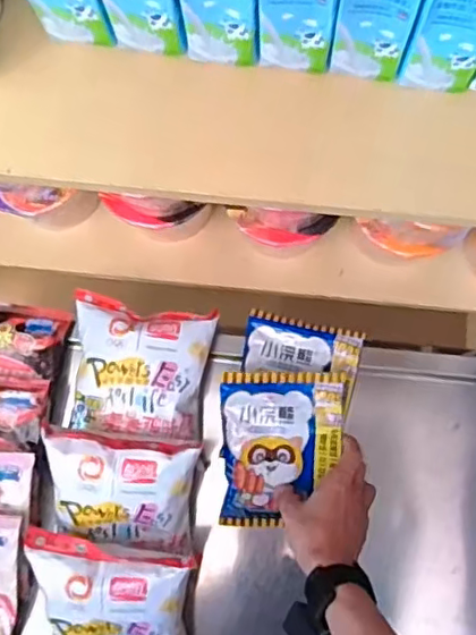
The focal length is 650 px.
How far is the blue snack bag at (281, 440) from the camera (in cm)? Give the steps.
Endpoints: (273, 373), (273, 527)
Real span: about 16.4 cm
Span in the image = 527 - 373 = 154 px
Distance from the camera = focal length * real span / span in the image = 650 * 16.4 / 154 = 69.2 cm
